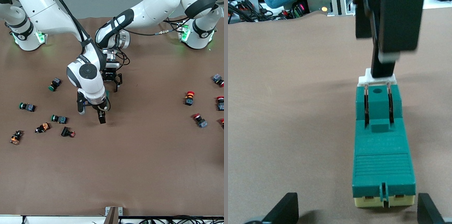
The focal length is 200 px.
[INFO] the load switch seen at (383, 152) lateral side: Right.
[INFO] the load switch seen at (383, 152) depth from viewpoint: 15.6 cm.
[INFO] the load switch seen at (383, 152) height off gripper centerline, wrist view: Up by 4.4 cm.
